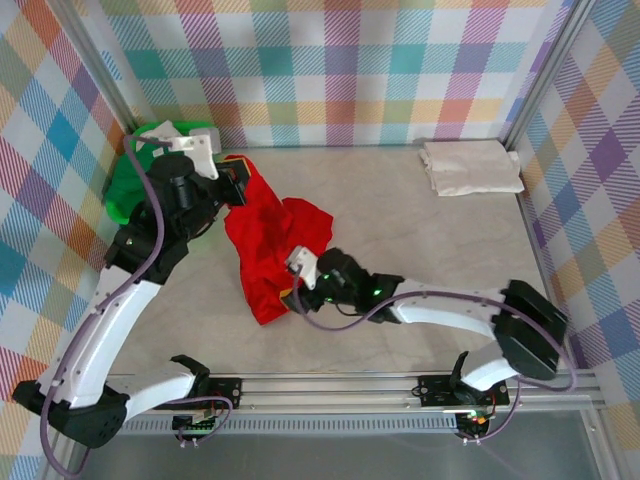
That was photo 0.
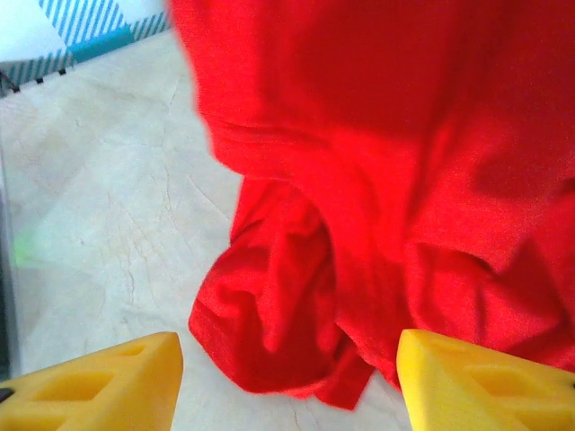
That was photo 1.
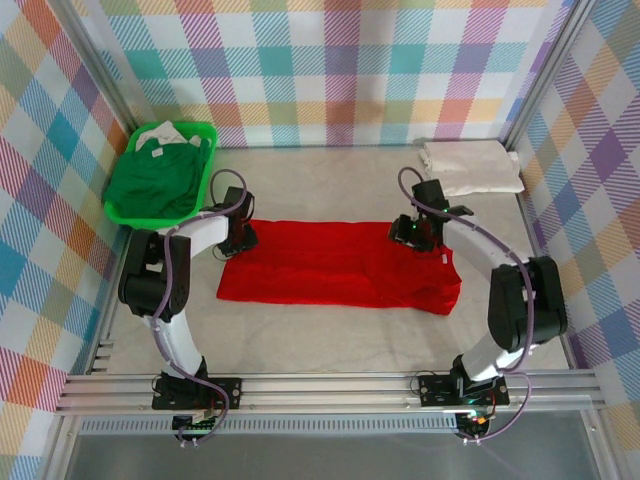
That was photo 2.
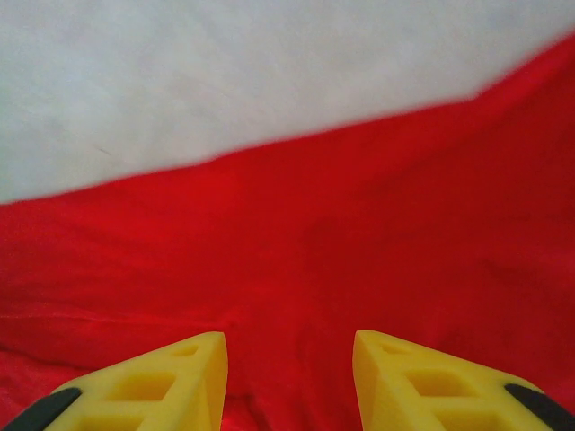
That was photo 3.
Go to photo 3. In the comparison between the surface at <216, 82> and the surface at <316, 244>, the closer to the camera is the surface at <316, 244>.
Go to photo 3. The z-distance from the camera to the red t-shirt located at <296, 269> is 20.0 cm.
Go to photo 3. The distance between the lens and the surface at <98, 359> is 27.6 cm.
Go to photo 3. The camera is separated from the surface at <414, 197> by 17.6 cm.
